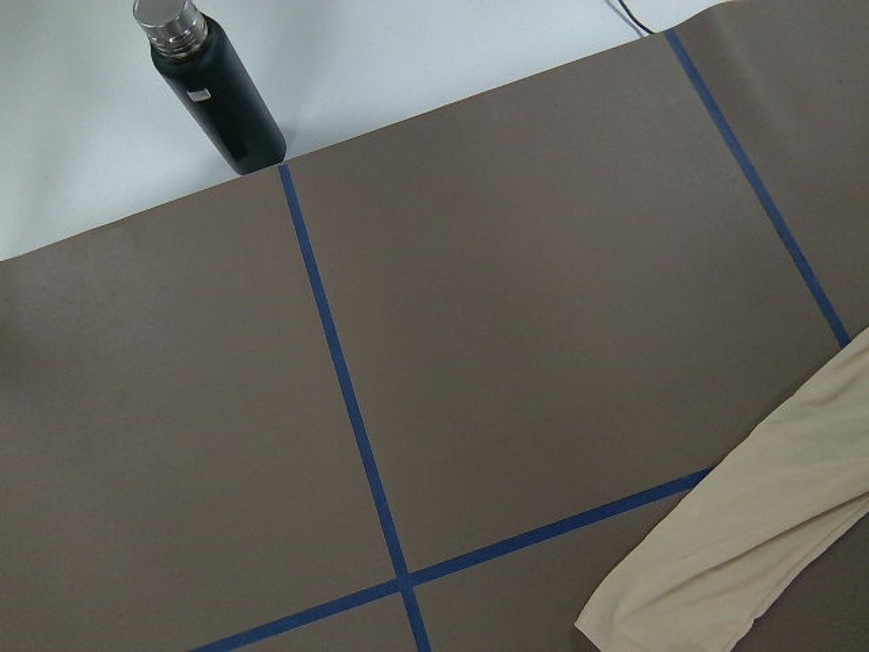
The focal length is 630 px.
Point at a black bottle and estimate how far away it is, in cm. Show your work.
Position in the image: (213, 91)
Edge pixels: (178, 97), (240, 62)
Span in pixels = √((240 - 178)² + (97 - 62)²) = 71 px
Actual span ≈ 6.8 cm
Depth = focal length · actual span / span in pixels = 630 · 6.8 / 71 = 60.3 cm
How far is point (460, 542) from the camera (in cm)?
49.7
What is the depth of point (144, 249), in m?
0.599
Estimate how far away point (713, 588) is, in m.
0.466
